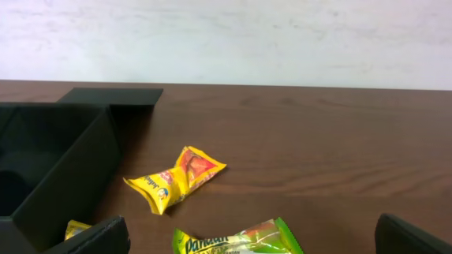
Centering the claw on the green packet located at (235, 248) means moving it 1 cm to the left and 12 cm down.
In the photo, the box located at (61, 166) is found to the left of the gripper.
The yellow packet located at (175, 181) is located 22 cm from the end effector's fingertips.
